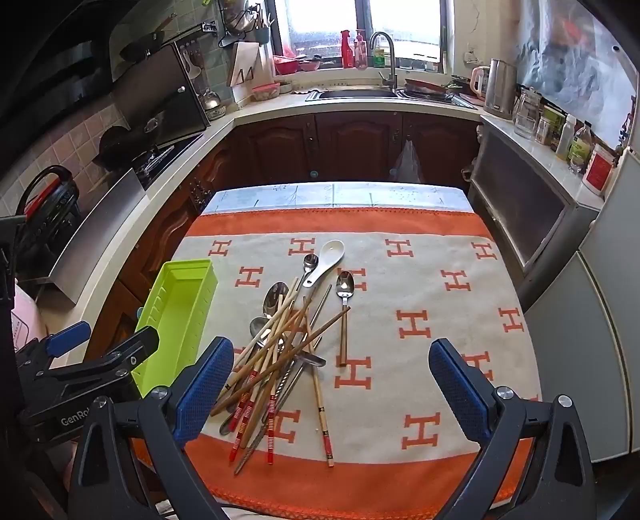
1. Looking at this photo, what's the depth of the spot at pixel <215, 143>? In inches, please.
28.6
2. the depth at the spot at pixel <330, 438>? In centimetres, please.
24.8
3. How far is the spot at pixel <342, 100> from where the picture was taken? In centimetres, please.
81.6
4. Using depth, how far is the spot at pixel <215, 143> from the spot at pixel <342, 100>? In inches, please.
20.8
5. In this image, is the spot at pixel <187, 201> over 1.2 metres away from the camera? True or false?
false
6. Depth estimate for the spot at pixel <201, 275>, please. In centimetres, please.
40.8
